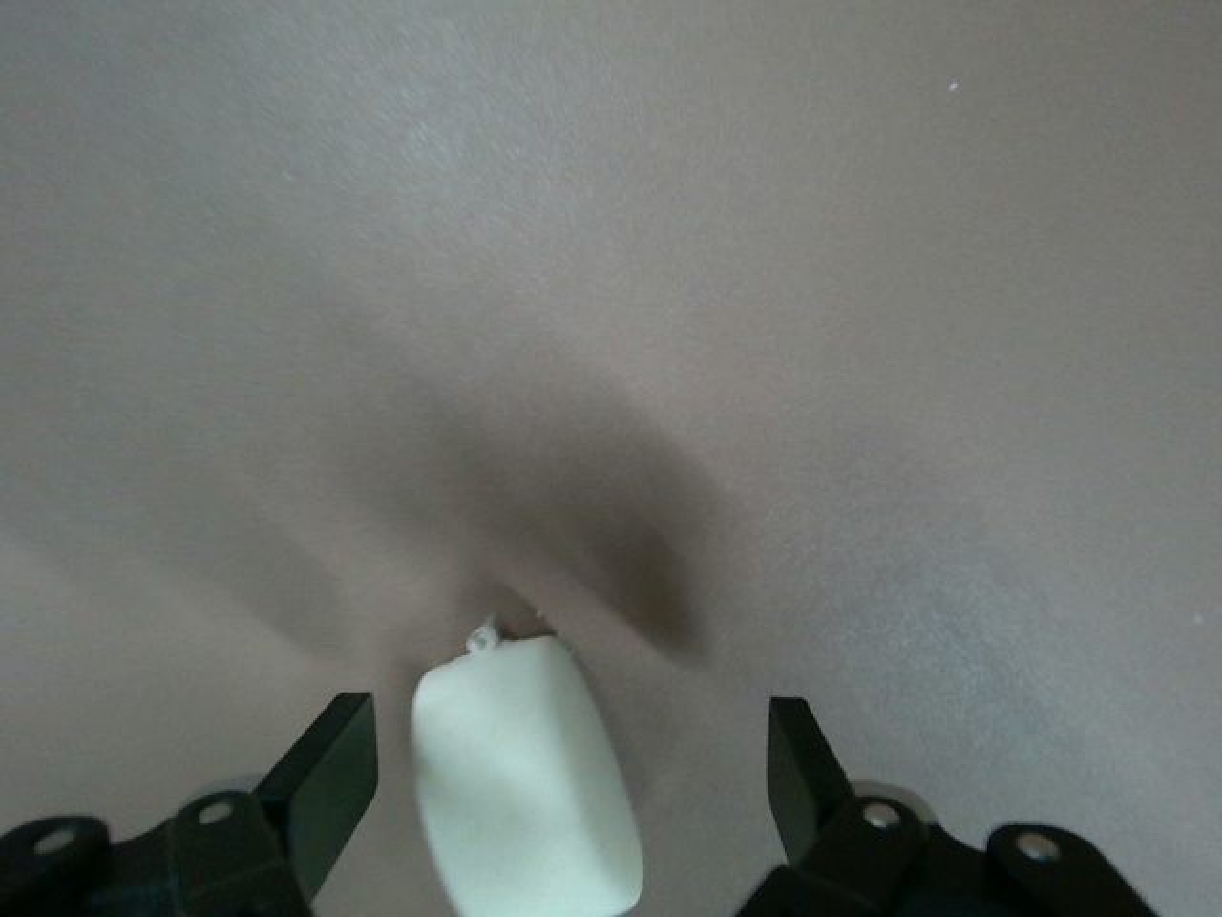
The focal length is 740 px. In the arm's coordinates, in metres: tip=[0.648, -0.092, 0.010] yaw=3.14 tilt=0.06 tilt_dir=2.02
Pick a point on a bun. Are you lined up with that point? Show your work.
Bun: at (526, 782)
Going straight down, the gripper lands at: (570, 746)
Gap right in the picture ≈ -0.008 m
Gap up in the picture ≈ 0.002 m
Picture right, in the arm's axes = (cos(yaw), sin(yaw)) = (cos(3.14), sin(3.14)) = (-1.000, 0.002)
Picture up, in the arm's axes = (-sin(yaw), cos(yaw)) = (-0.002, -1.000)
Move = gap right * picture right + gap up * picture up = -0.008 * (-1.000, 0.002) + 0.002 * (-0.002, -1.000) = (0.008, -0.002) m
New position = tip + move = (0.648, -0.092) + (0.008, -0.002) = (0.656, -0.094) m
Length of the move = sqrt(0.008^2 + (-0.002)^2) = 0.008 m
Lined up (within 0.02 m)? 0.008 < 0.02, so yes
